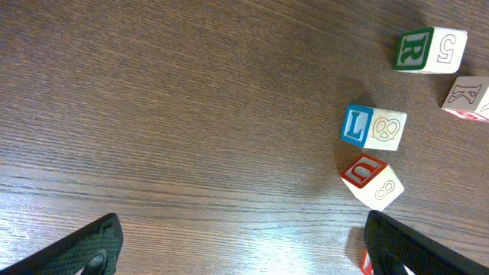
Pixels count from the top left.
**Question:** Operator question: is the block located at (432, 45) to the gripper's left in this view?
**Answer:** no

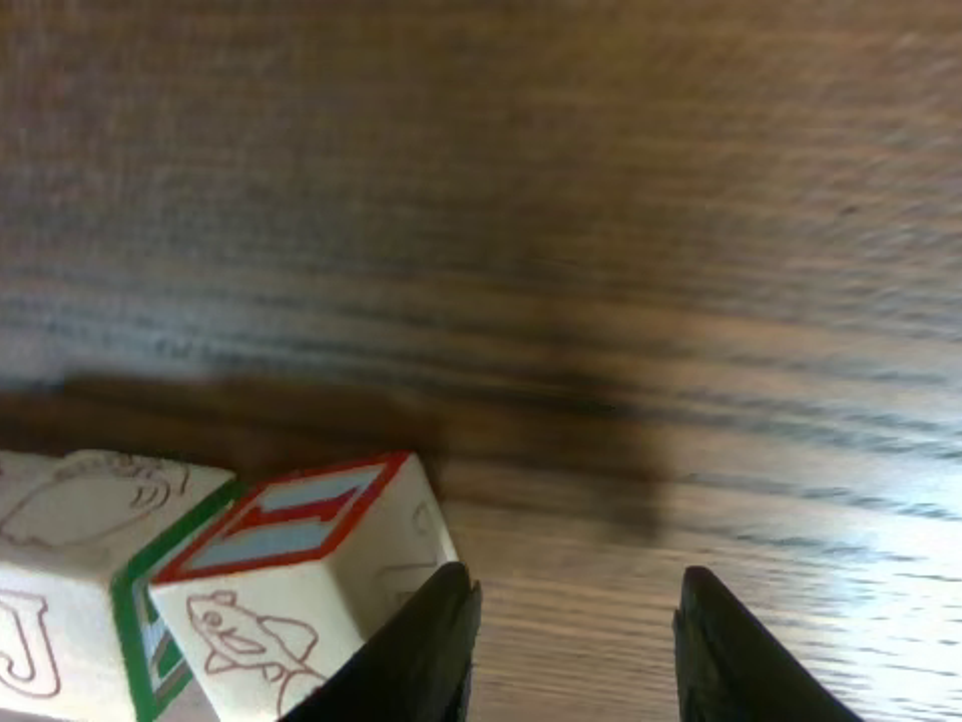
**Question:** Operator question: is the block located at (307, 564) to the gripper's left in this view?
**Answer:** yes

